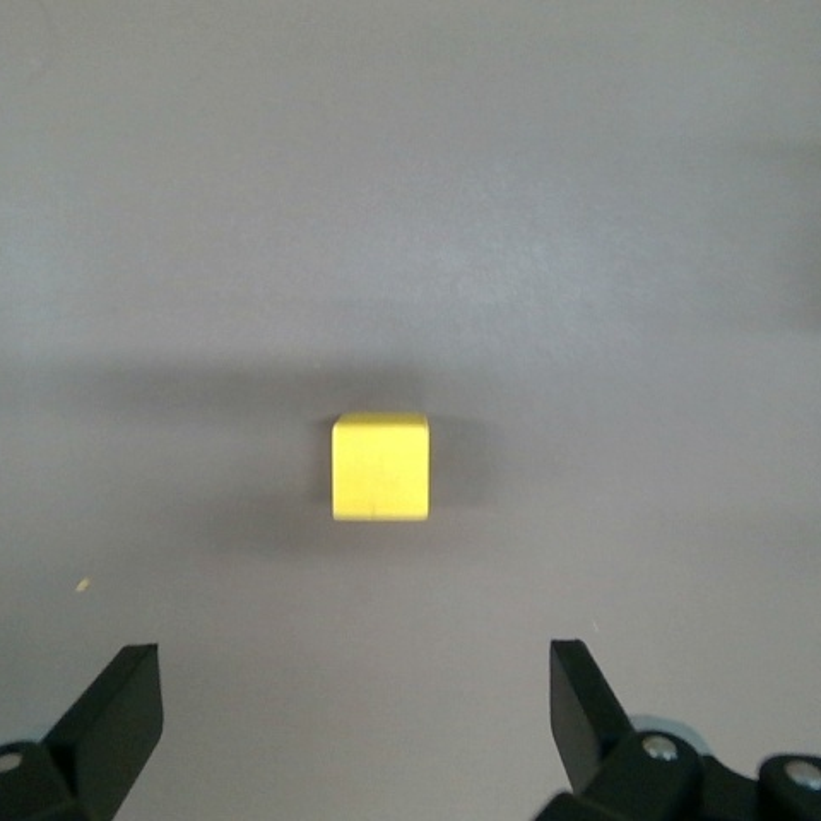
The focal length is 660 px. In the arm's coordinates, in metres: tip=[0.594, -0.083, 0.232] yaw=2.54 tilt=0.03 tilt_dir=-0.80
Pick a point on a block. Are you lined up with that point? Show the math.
Block: at (380, 466)
Going straight down, the gripper lands at: (385, 492)
Gap right in the image ≈ -0.002 m
Gap up in the image ≈ 0.013 m
Image right, in the arm's axes = (cos(yaw), sin(yaw)) = (cos(2.54), sin(2.54)) = (-0.824, 0.566)
Image up, in the arm's axes = (-sin(yaw), cos(yaw)) = (-0.566, -0.824)
Move = gap right × image right + gap up × image up = -0.002 × (-0.824, 0.566) + 0.013 × (-0.566, -0.824) = (-0.006, -0.012) m
Goal = tip + move = (0.594, -0.083) + (-0.006, -0.012) = (0.588, -0.095) m
Distance to move = √((-0.006)² + (-0.012)²) = 0.013 m
Lined up (within 0.02 m)? 0.013 < 0.02, so yes
